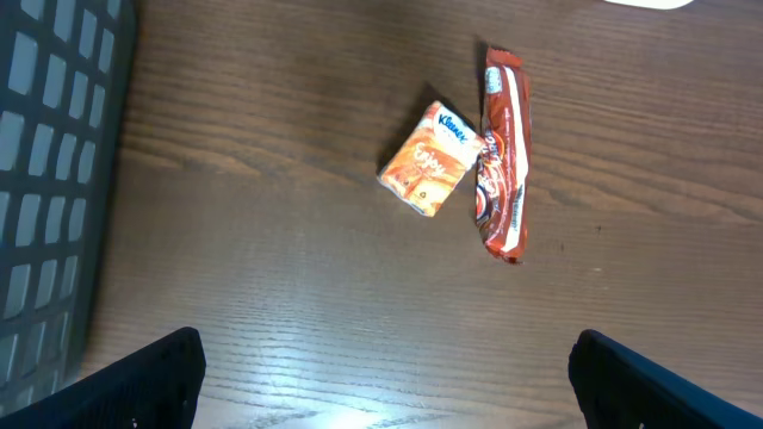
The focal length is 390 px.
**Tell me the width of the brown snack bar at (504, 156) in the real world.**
3.8 cm

